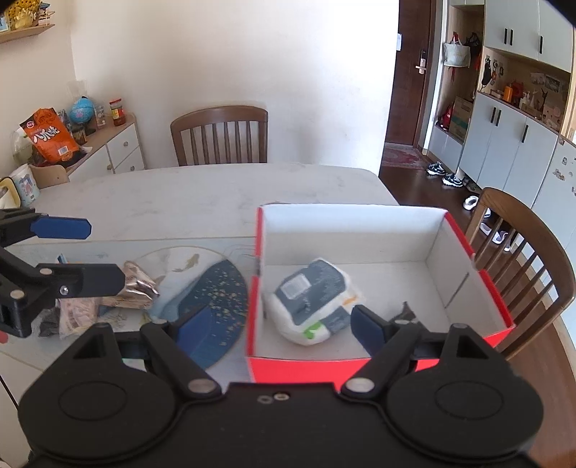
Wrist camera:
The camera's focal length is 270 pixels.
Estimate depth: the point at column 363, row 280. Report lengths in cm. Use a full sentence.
From the viewpoint of this photo, the point at column 363, row 280 is 38.5 centimeters away.
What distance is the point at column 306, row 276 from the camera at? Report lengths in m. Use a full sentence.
The point at column 306, row 276 has a depth from the camera of 0.320 meters.
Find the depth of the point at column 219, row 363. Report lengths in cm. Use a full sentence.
From where the picture was taken, the point at column 219, row 363 is about 29.4 centimeters away.
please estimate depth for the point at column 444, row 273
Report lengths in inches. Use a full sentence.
Looking through the camera, the point at column 444, row 273 is about 13.6 inches away.
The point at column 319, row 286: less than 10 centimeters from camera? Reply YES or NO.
NO
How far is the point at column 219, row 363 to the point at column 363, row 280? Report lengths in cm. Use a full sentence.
A string stretched from the point at column 219, row 363 to the point at column 363, row 280 would measure 23.4 centimeters.
